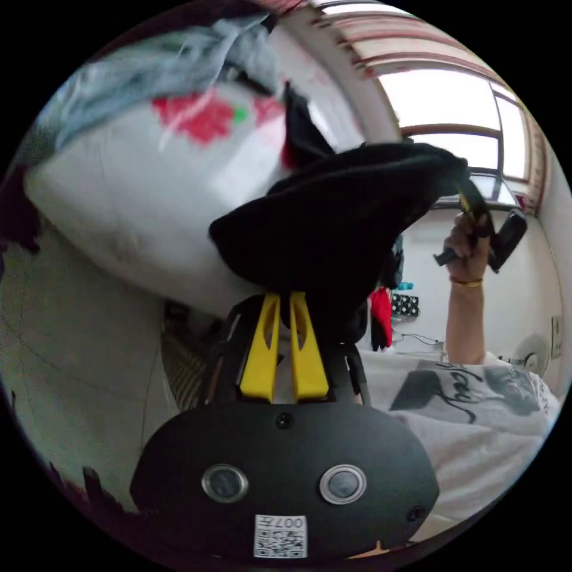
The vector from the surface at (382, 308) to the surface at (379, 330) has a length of 153 millimeters.
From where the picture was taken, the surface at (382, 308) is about 937 millimeters away.
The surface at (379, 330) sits 969 millimeters from the camera.
